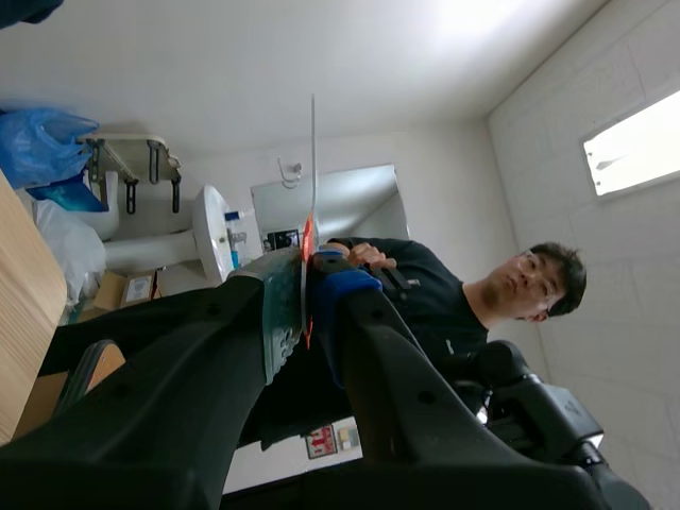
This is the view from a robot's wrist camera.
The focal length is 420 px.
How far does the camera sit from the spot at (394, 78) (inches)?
~74.1 in
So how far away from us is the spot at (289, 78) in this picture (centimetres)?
~174.9 cm
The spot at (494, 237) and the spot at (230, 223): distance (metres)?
~1.599 m
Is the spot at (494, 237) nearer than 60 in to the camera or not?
No
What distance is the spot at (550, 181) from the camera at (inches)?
~81.3 in
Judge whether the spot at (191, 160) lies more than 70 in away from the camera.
Yes
